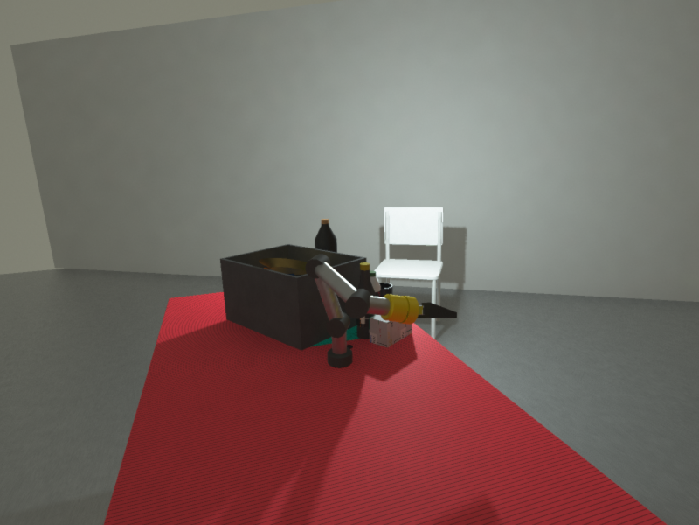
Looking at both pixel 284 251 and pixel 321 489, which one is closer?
pixel 321 489

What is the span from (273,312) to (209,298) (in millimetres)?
564

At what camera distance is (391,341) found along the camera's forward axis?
127.9cm

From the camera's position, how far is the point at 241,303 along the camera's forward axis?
4.715 feet

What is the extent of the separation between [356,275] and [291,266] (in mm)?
213

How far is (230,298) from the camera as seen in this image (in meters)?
1.481

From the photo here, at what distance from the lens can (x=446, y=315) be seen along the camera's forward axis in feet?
3.342

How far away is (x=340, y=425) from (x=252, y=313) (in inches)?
23.60

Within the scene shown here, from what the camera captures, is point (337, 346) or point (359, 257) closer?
point (337, 346)

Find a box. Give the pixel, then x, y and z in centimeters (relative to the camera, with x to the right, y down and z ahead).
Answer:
[387,331], at (11.0, 19.9, 125.7)

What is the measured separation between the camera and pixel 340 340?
3.771 feet

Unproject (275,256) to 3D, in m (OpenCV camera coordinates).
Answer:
(-0.279, -0.021, 1.638)

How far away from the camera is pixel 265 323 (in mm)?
1365

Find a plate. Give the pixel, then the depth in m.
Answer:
(285, 265), 1.395 m

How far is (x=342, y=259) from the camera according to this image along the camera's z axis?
1485 millimetres

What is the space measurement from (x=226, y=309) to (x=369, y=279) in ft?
1.783

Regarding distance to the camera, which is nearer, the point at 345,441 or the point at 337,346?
the point at 345,441

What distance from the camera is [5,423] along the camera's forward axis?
2128mm

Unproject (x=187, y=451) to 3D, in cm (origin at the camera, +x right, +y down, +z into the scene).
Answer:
(-31.7, 36.8, 84.7)
